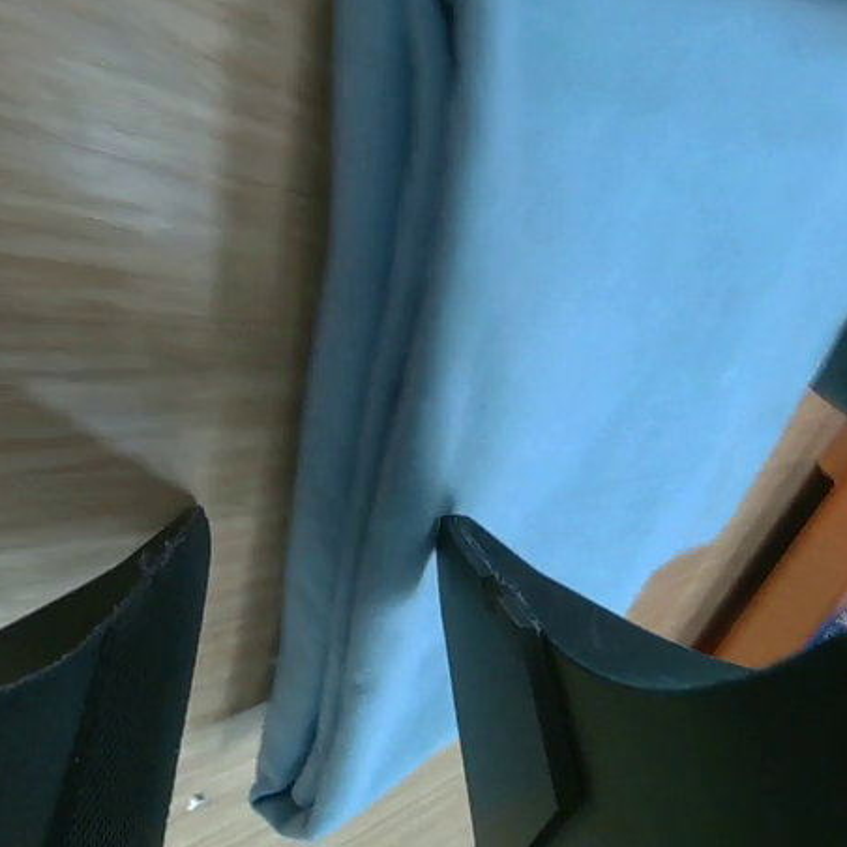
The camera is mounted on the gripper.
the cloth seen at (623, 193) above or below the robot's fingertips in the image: above
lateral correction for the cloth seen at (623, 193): right
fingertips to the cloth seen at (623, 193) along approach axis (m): 0.053
